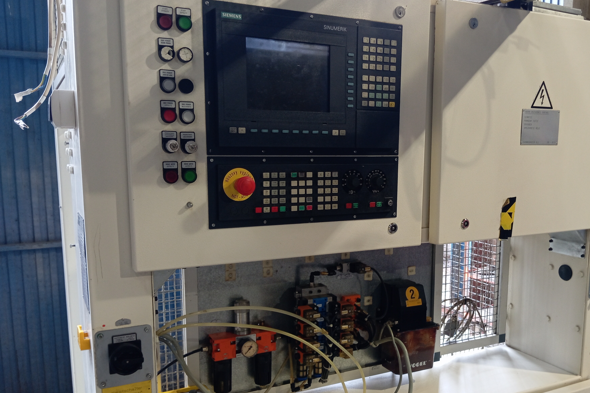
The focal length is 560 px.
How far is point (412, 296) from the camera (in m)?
1.77
